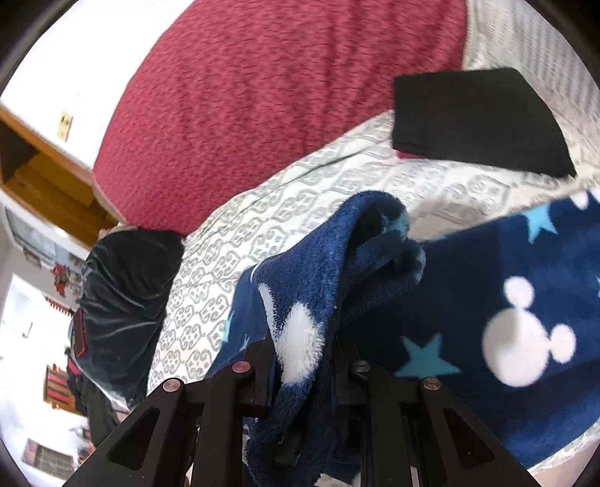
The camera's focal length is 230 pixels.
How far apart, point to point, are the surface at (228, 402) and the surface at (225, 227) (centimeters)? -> approx 54.1 cm
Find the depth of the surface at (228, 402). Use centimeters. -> Around 6.1 cm.
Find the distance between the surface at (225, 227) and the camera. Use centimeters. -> I'd say 56.0 cm.
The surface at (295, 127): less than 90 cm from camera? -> Yes
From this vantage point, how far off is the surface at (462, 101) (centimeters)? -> That's 21.6 cm.
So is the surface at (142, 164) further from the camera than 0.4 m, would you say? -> Yes
